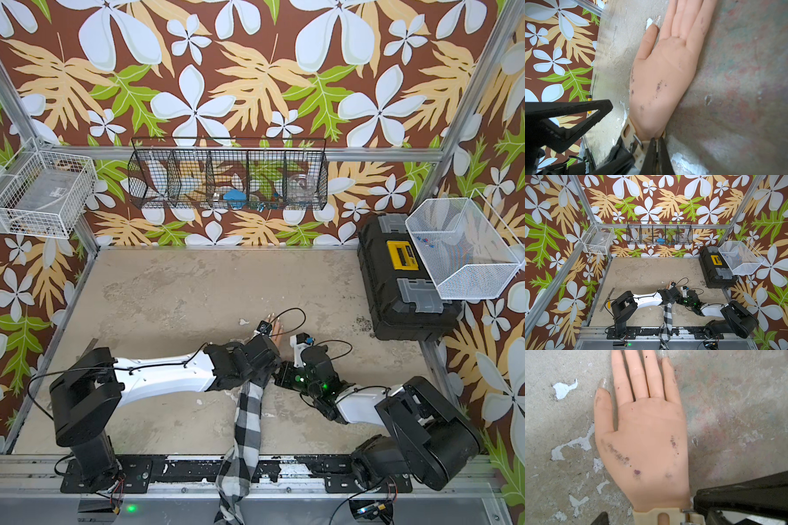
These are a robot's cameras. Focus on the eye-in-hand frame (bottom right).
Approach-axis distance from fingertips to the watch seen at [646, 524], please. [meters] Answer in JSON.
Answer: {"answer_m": 0.006}
